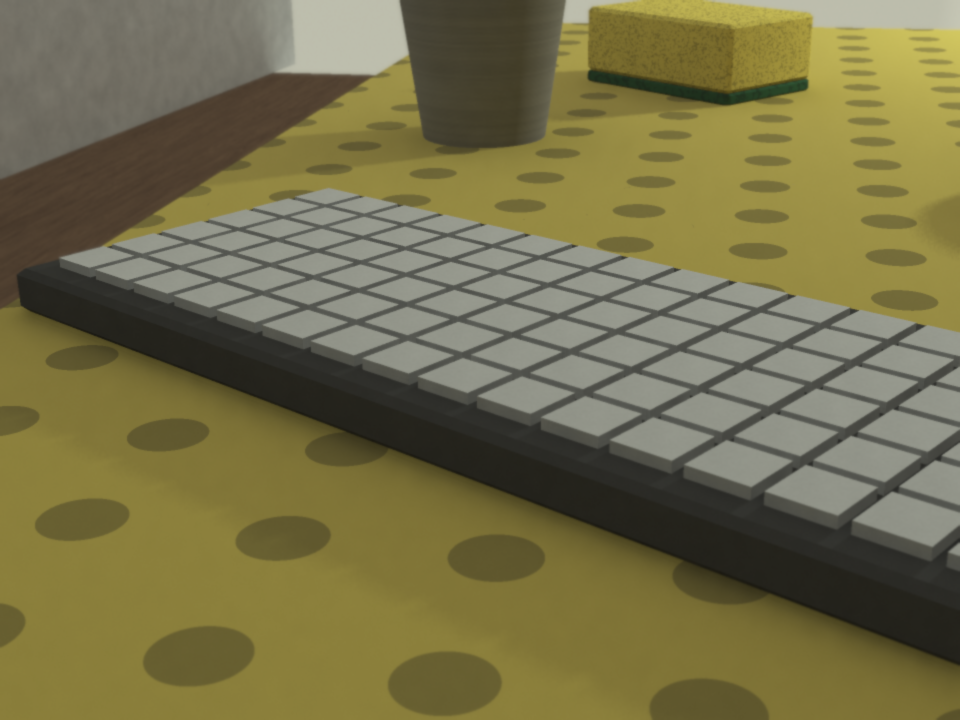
- the sponge at (x=700, y=49) vs the keyboard at (x=575, y=387) nearer camera: The keyboard.
- proximity winner the surface at (x=229, y=319) vs the surface at (x=563, y=86): The surface at (x=229, y=319).
- distance the sponge at (x=700, y=49) to the surface at (x=229, y=319): 42 centimeters.
